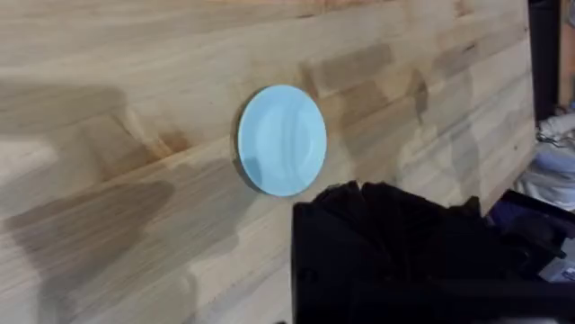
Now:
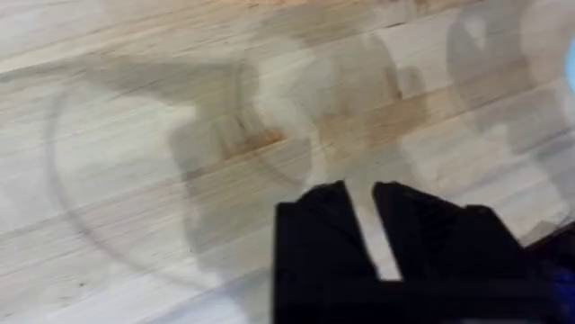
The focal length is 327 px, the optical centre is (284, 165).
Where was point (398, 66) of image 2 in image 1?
[312, 61]
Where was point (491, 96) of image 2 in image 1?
[394, 97]
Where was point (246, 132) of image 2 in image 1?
[134, 140]
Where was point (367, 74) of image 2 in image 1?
[282, 68]
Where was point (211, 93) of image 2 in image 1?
[74, 83]
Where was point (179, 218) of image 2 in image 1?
[27, 281]
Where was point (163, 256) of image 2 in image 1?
out of view
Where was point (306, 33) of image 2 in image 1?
[209, 12]
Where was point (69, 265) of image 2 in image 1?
out of view
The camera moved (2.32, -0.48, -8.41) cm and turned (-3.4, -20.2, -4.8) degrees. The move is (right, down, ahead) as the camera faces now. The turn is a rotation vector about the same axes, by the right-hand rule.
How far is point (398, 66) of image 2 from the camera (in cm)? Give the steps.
Match in image 1: (312, 61)
Lens distortion: small
Corrected for the turn = (312, 61) rotated by (3.4, 20.2, 4.8) degrees = (450, 35)
Disparity in x = 450 - 398 = 52 px
Pixels from centre = 450 - 284 = 166 px
Depth = (focal length · move right - pixels from centre · move ahead) / disparity = (327 · 2.32 - 166 · (-8.41)) / 52 = (758.64 - (-1396.06)) / 52 = 2154.7 / 52 = 41.4 cm
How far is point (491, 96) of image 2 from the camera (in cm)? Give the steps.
Match in image 1: (394, 97)
Lens distortion: small
Corrected for the turn = (394, 97) rotated by (3.4, 20.2, 4.8) degrees = (558, 76)
Disparity in x = 558 - 491 = 67 px
Pixels from centre = 558 - 284 = 274 px
Depth = (focal length · move right - pixels from centre · move ahead) / disparity = (327 · 2.32 - 274 · (-8.41)) / 67 = (758.64 - (-2304.34)) / 67 = 3062.98 / 67 = 45.7 cm
